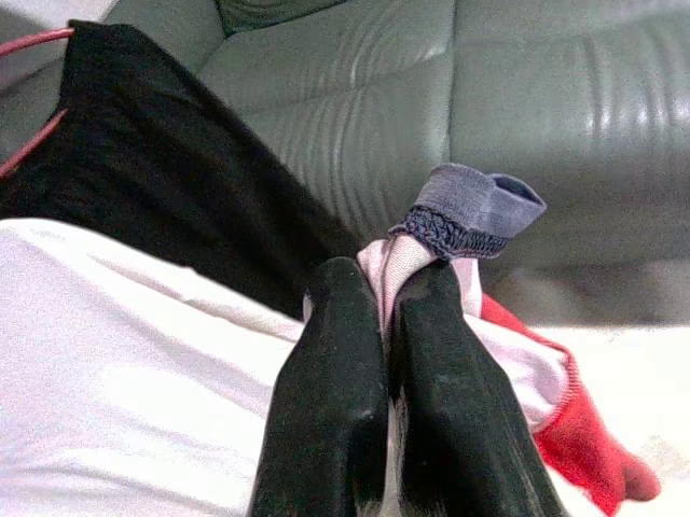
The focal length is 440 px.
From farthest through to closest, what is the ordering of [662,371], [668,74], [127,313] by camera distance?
[662,371] → [668,74] → [127,313]

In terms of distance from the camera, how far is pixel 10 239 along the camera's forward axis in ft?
1.02

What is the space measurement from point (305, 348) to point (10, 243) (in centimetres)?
34.3

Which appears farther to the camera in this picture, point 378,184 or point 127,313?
point 378,184

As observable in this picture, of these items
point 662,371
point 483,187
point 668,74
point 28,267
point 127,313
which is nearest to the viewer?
point 483,187

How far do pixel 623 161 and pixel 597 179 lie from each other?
0.100 ft

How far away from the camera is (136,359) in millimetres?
408

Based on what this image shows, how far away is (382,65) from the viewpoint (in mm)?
651

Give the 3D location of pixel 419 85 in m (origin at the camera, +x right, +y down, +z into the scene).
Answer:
(0.099, -0.237, 0.586)

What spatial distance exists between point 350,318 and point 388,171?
504 millimetres

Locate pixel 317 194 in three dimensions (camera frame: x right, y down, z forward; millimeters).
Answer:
(-41, -89, 596)

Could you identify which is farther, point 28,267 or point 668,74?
point 668,74

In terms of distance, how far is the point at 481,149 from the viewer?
1.681 feet

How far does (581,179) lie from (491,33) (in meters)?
0.27

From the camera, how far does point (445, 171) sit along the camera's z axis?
0.09 meters

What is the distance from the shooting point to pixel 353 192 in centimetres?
58.2

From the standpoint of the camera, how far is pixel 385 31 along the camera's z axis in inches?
27.29

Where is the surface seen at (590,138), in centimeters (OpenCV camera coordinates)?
(26.4, -13.0, 46.2)

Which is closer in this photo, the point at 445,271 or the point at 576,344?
the point at 445,271

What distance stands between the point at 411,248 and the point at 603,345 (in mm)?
798

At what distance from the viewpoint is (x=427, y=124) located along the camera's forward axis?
542 mm

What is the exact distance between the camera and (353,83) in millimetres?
658

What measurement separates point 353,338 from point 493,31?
669 mm
